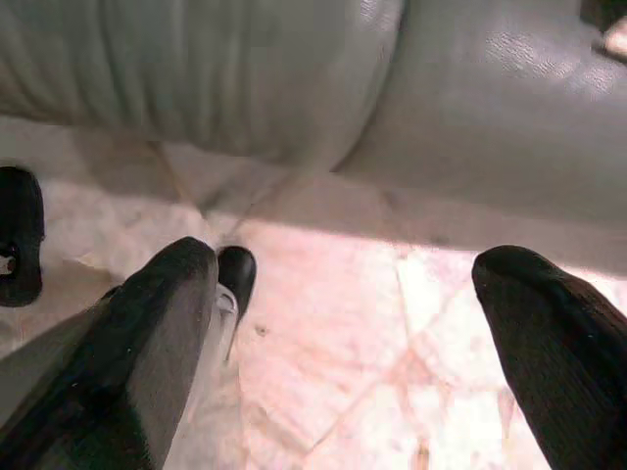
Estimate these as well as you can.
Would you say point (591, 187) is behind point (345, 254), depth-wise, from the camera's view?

No

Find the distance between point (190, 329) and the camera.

About 8.4 centimetres

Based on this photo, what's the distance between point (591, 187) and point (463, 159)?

About 8.3 centimetres

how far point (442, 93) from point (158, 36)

About 13.5 centimetres

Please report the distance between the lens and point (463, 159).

About 22.8 centimetres

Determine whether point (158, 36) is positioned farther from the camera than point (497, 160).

No

